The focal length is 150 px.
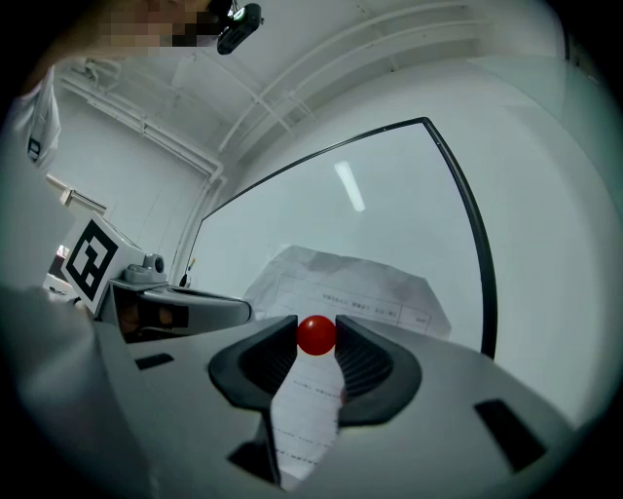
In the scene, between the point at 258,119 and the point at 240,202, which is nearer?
the point at 240,202

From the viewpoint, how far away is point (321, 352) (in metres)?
0.095

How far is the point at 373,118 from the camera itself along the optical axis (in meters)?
0.766

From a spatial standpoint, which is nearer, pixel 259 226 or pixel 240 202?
pixel 259 226

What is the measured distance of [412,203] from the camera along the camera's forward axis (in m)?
0.188

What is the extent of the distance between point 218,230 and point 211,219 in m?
0.197

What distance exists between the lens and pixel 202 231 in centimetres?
74.2

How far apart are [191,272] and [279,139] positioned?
6.362 ft

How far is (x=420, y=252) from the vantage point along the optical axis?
0.536 ft

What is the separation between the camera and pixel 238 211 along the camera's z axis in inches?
20.00

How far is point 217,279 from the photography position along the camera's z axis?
17.07 inches

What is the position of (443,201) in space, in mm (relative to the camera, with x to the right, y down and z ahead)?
(181, -64, 163)

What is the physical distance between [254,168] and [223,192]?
645 mm

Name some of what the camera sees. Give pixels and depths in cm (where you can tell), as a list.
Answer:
- red magnet (315,334): 9.7 cm
- printed sheet (340,287)

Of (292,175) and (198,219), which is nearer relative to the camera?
(292,175)

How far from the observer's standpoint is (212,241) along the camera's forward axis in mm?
576

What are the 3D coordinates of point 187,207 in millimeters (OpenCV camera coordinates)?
(-1748, -551, 1619)

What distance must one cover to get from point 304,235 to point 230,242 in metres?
0.324
